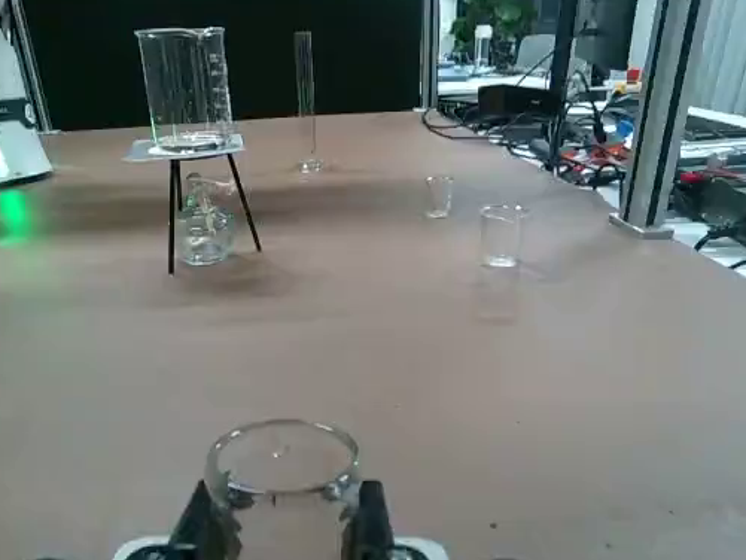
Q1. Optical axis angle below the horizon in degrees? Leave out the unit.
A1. 23

